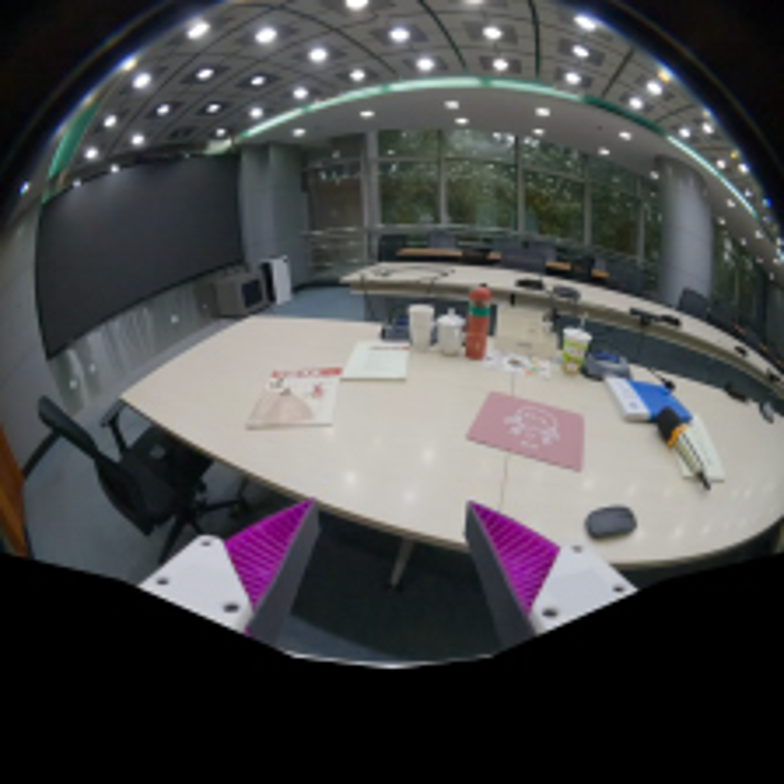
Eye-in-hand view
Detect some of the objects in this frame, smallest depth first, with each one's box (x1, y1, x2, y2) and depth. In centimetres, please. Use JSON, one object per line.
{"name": "black computer mouse", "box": [584, 508, 637, 539], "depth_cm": 37.9}
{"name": "pink mouse pad", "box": [469, 392, 584, 472], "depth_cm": 62.4}
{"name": "green and white cup", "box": [564, 329, 592, 374], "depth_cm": 77.5}
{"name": "magazine", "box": [245, 368, 343, 430], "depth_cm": 78.1}
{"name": "red bottle", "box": [466, 287, 490, 360], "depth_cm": 85.0}
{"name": "white cup", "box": [438, 308, 466, 357], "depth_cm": 91.4}
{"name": "white cup", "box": [410, 304, 434, 350], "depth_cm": 93.6}
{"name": "black office chair", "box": [570, 256, 595, 284], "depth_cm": 256.4}
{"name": "black office chair", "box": [606, 262, 644, 298], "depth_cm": 258.9}
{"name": "black office chair", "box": [497, 238, 546, 276], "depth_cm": 277.6}
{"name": "black office chair", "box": [462, 248, 490, 266], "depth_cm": 280.1}
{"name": "black office chair", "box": [430, 231, 458, 248], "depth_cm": 420.7}
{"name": "black office chair", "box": [378, 234, 406, 262], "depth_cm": 451.5}

